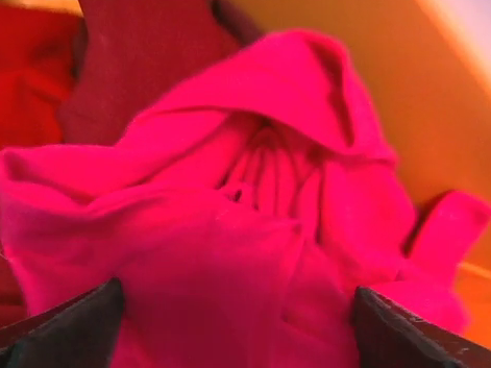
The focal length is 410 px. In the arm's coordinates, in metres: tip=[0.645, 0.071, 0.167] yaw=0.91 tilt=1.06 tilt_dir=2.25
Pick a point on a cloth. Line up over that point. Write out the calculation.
Cloth: pixel (248, 200)
Spot straight below the gripper: (236, 294)
Gap right in the picture: about 0.001 m
Gap up in the picture: about 0.033 m
Picture right, in the arm's axes = (cos(yaw), sin(yaw)) = (cos(0.91), sin(0.91)) = (0.614, 0.790)
Picture up, in the arm's axes = (-sin(yaw), cos(yaw)) = (-0.790, 0.614)
Move = gap right * picture right + gap up * picture up = 0.001 * (0.614, 0.790) + 0.033 * (-0.790, 0.614) = (-0.025, 0.021) m
New position = tip + move = (0.645, 0.071) + (-0.025, 0.021) = (0.620, 0.092) m
Distance to move = sqrt((-0.025)^2 + 0.021^2) = 0.033 m
Lined up before the move (within 0.02 m)? 0.033 >= 0.02, so no
